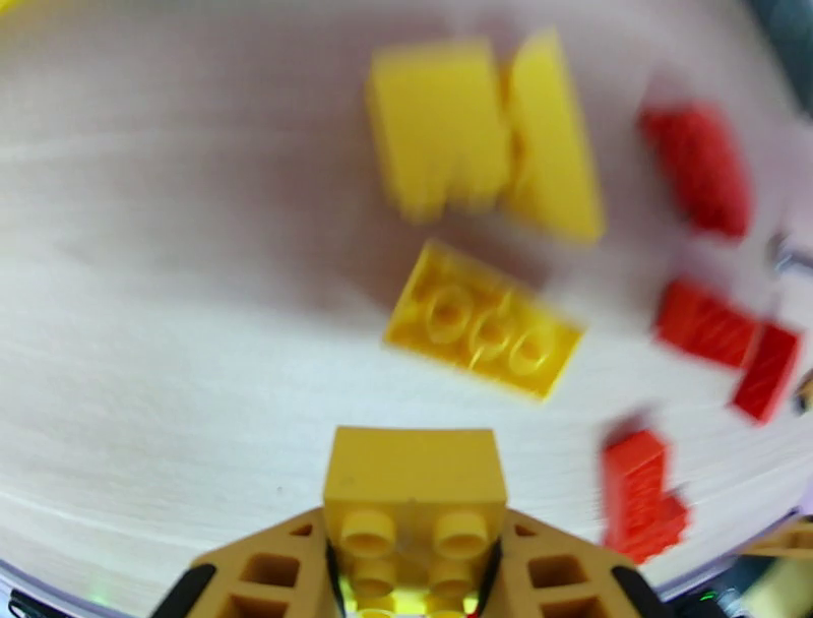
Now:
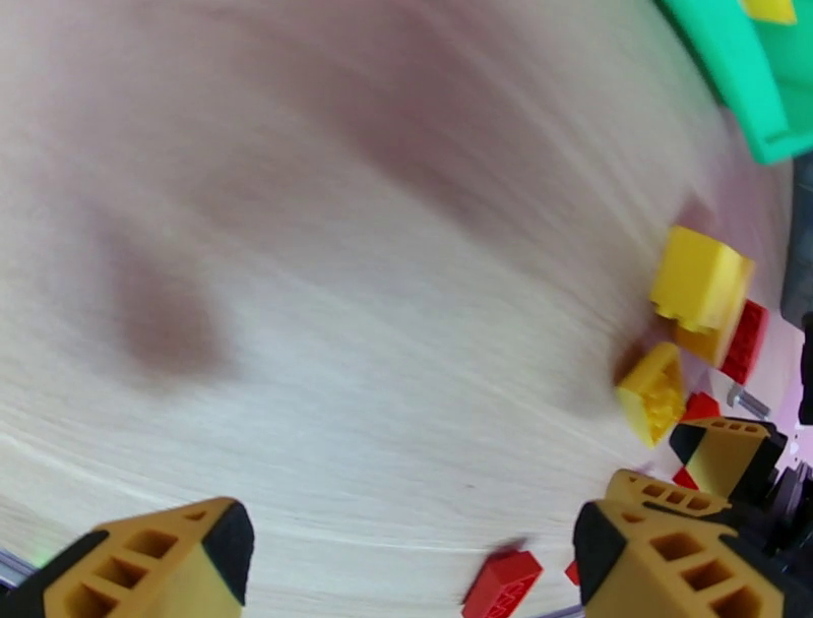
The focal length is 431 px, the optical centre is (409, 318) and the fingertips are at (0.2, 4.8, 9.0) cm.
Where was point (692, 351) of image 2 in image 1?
[536, 221]
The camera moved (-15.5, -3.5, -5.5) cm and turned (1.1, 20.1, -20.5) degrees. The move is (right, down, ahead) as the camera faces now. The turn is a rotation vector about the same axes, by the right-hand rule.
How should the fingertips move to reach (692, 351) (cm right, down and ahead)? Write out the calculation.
Same point in image 1: (536, 221)
Lens distortion: too large to triangulate
Depth by eye ≈ 19.6 cm
Right of the camera ≈ 15.7 cm
Down from the camera ≈ 1.8 cm
Offset = (right, down, depth) − fingertips = (15.7, 1.8, 19.6) − (0.2, 4.8, 9.0) = (15.5, -3.0, 10.6) cm
Between the fingers? no
